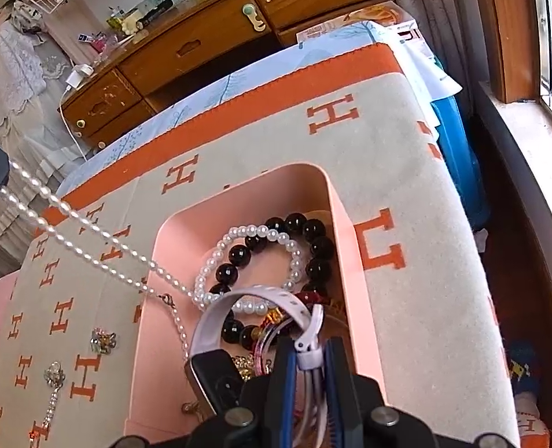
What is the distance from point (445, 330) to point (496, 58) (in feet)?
2.427

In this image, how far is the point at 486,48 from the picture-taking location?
64.0cm

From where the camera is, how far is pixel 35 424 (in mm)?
273

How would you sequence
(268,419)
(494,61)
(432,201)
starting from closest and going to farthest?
(268,419) → (432,201) → (494,61)

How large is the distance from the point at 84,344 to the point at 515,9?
2.880 feet

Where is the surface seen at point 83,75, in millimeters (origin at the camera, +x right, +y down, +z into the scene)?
(-735, -571, 1112)

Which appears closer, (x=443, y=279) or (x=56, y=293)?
(x=443, y=279)

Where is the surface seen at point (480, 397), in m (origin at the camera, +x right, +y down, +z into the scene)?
(0.092, 0.078, 0.127)

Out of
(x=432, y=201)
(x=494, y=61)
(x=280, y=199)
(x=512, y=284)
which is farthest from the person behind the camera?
(x=512, y=284)

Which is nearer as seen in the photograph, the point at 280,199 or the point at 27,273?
the point at 280,199

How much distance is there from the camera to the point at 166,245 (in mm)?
243

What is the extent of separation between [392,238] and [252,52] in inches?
37.23

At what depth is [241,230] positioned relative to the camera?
0.772 feet

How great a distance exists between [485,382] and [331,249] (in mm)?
114

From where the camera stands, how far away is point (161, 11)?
4.033 ft

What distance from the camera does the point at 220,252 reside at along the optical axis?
247 mm

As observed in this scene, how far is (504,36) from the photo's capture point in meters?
0.544

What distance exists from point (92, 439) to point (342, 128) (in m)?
0.335

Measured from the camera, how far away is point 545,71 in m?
0.555

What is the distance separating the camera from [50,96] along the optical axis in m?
1.181

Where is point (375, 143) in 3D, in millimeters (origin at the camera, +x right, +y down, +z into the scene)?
(74, -62, 257)

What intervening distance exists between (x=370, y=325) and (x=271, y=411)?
0.337ft

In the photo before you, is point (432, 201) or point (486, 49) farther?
point (486, 49)
